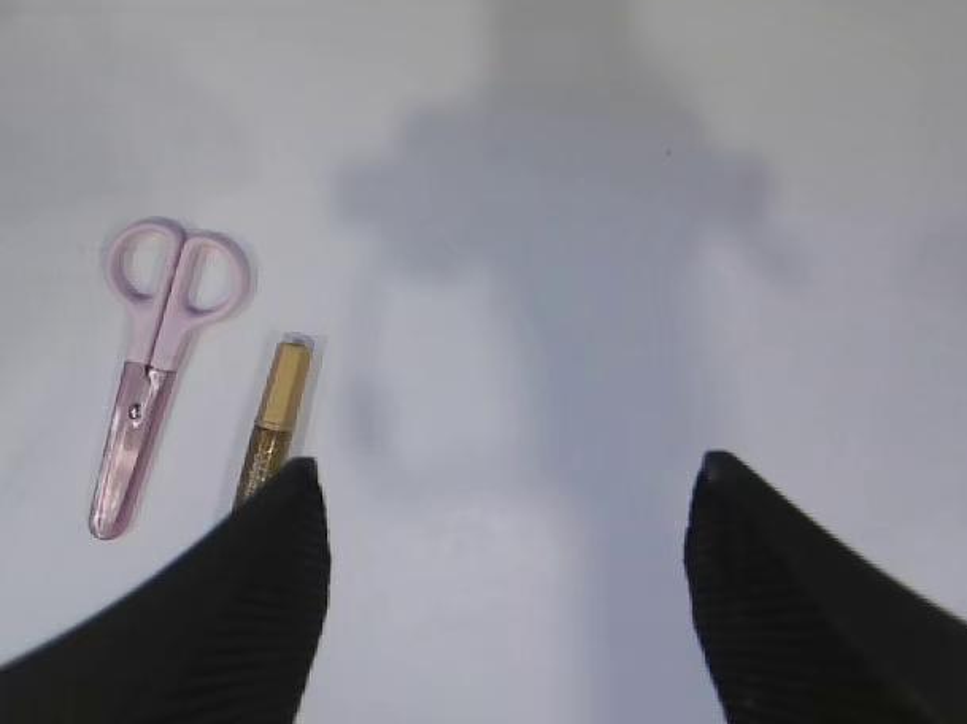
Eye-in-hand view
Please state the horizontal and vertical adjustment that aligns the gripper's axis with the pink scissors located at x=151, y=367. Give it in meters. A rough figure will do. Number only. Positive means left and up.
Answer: [0.13, -0.07]
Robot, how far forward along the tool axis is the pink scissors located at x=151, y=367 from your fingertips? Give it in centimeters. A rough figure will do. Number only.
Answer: 17
